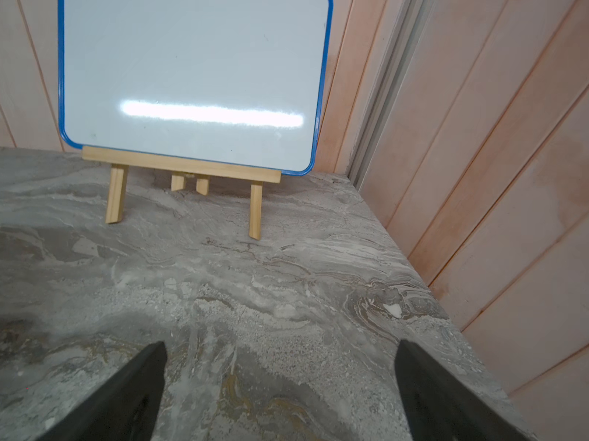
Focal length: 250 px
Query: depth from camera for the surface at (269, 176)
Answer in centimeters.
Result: Close to 29.6 centimeters.
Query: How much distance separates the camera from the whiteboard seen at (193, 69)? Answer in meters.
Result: It's about 0.279 meters away.
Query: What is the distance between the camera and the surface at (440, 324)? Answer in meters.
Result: 0.291 meters from the camera.
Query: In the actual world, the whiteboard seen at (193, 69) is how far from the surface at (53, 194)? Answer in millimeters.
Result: Approximately 257 millimeters.
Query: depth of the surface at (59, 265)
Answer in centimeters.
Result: Roughly 25.0 centimeters.
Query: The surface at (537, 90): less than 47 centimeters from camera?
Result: Yes.
